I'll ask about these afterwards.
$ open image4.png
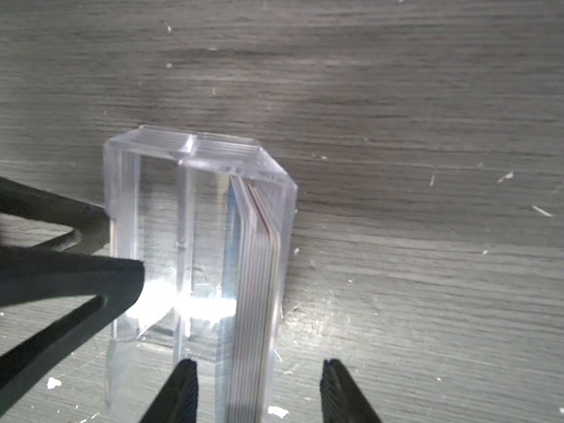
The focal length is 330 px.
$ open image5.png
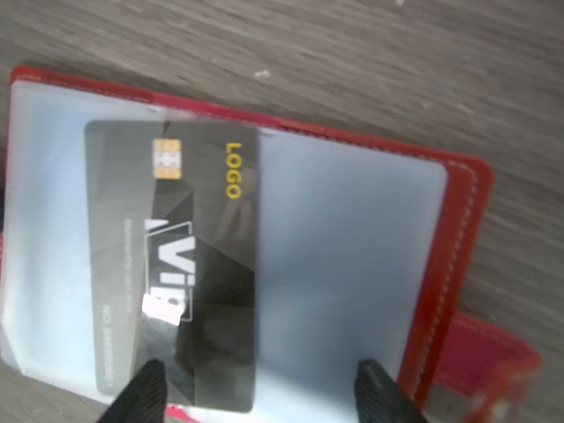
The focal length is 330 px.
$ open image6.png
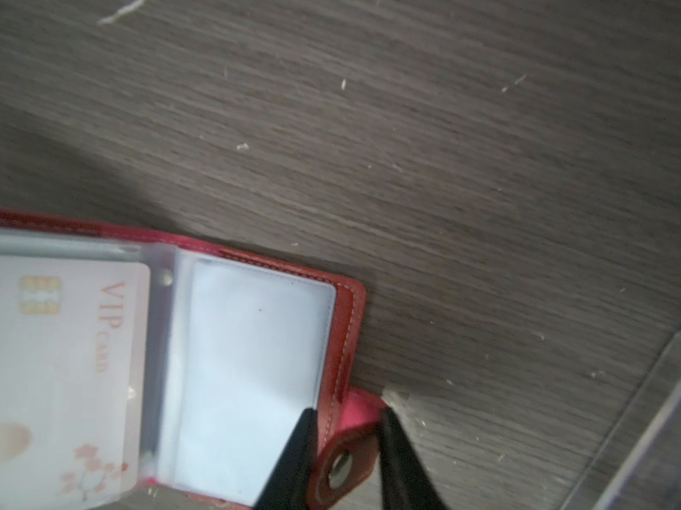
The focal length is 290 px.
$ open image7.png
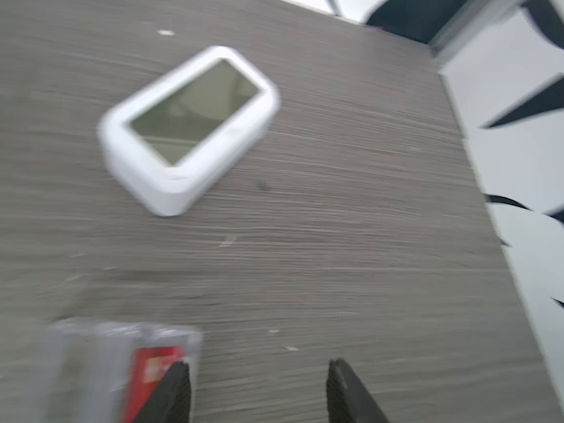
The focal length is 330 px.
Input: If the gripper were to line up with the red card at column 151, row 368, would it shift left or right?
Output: Left.
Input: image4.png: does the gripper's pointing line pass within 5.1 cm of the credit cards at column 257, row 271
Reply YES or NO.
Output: YES.
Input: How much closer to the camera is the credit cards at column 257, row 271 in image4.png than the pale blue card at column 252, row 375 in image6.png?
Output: 2.7 cm.
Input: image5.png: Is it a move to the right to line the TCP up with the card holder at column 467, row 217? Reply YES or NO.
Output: YES.
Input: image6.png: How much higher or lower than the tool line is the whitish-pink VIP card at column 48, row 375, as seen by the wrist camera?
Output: Up by 2.0 cm.
